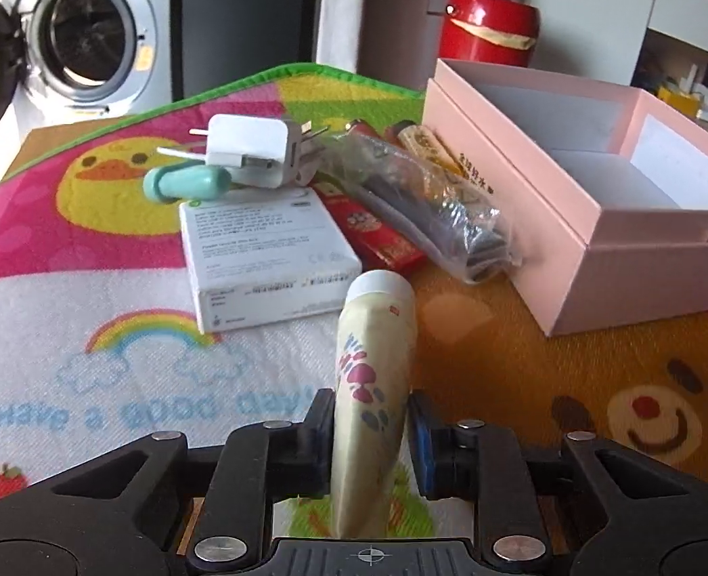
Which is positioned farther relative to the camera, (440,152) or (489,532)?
(440,152)

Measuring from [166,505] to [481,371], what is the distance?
0.15m

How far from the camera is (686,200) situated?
1.092 ft

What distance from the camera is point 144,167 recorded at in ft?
0.98

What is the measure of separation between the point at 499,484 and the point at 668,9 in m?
1.89

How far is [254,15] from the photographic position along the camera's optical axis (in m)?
1.10

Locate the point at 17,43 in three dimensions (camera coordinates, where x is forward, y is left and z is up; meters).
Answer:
(1.100, 0.984, 0.700)

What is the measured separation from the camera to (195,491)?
9.1 cm

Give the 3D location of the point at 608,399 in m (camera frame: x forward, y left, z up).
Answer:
(0.194, -0.109, -0.048)

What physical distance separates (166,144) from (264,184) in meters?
0.13

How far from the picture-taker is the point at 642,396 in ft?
0.64

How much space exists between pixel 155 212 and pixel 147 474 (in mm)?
212

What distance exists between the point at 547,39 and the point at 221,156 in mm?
1605

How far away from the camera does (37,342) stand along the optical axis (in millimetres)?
179

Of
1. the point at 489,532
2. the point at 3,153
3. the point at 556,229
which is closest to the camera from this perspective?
the point at 489,532

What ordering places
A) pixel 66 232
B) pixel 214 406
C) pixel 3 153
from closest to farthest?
pixel 214 406
pixel 66 232
pixel 3 153

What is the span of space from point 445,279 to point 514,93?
187 millimetres

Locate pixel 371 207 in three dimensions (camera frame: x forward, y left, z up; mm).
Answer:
(259, -9, 42)

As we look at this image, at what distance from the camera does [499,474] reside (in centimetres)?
8.4

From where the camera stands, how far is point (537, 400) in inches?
7.56

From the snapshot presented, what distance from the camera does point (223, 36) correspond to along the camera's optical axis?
1135mm

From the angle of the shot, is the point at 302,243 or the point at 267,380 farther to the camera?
the point at 302,243

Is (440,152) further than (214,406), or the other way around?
(440,152)
